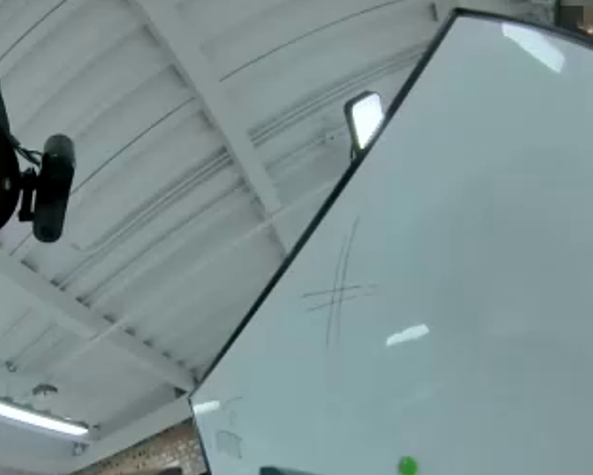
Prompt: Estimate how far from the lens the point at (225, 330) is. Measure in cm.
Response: 252.0

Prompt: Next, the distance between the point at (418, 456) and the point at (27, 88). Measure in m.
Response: 1.881

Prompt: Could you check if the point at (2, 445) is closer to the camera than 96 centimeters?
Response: No

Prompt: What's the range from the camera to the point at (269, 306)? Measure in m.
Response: 0.650

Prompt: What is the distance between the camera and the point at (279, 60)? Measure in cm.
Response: 155.0

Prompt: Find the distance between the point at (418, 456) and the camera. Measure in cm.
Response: 33.1

